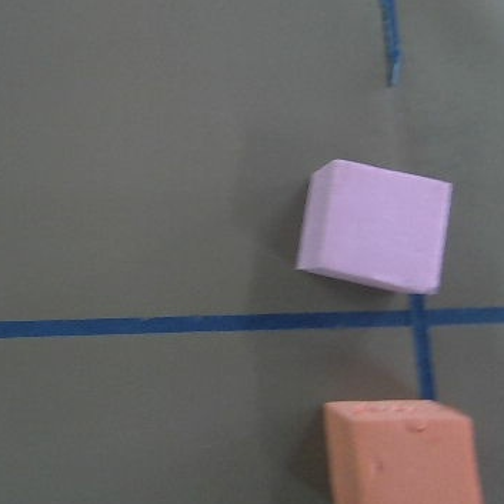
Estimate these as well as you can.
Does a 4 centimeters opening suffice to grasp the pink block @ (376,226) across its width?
No.

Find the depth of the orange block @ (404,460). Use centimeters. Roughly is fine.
Approx. 32 centimeters.

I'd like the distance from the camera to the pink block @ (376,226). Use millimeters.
Approx. 349 millimeters.

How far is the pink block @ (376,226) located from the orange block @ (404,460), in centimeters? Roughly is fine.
Approx. 12 centimeters.

